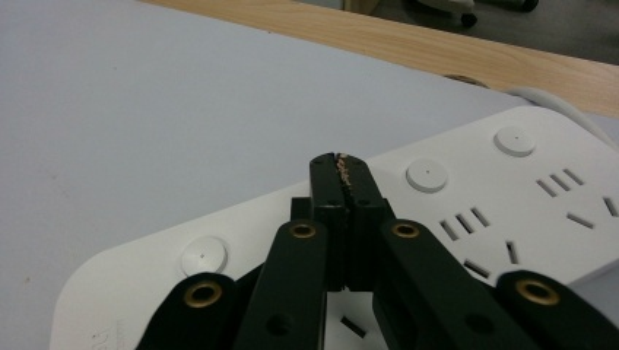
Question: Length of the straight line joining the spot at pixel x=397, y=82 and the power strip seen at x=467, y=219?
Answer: roughly 12.4 centimetres

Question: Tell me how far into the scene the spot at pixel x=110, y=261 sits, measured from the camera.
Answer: Around 10.3 centimetres.

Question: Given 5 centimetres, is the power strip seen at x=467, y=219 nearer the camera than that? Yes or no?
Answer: no

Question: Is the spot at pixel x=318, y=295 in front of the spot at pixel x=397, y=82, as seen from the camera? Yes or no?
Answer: yes

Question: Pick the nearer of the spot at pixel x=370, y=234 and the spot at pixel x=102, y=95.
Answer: The spot at pixel x=370, y=234 is the nearer one.

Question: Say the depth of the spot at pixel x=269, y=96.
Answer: About 20.3 centimetres from the camera.

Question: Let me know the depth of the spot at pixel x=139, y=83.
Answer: Estimated at 21.9 centimetres.

